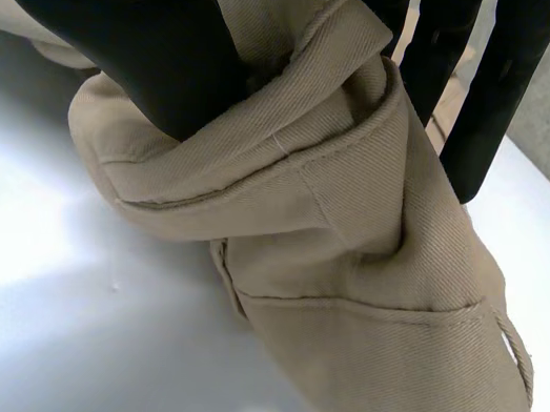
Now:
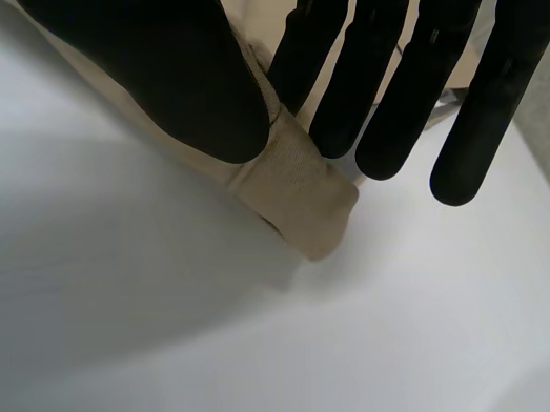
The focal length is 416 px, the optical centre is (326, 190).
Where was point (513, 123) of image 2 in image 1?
[533, 164]
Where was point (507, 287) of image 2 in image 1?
out of view
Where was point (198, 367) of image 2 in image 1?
out of view
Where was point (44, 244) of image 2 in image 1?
out of view
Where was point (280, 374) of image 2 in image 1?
out of view
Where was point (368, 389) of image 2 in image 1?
out of view
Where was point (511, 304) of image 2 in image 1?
out of view
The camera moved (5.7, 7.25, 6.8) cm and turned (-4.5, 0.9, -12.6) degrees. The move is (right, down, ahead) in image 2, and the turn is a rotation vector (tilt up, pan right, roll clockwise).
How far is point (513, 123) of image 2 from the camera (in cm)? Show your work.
In image 1: (533, 164)
Lens distortion: small
Without the rotation = (533, 164) rotated by (4.5, -0.9, 12.6) degrees = (530, 177)
Shift in y = 177 − 123 = 54 px
Pixels from centre = 177 − 190 = -13 px
Depth = (focal length × move down − pixels from centre × move ahead) / shift = (416 × 7.25 − (-13) × 6.8) / 54 = (3016 − (-88.4)) / 54 = 3104.4 / 54 = 57.5 cm
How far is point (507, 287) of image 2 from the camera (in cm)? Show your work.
In image 1: out of view, so can't triangulate
Estimated depth ≈ 29.2 cm
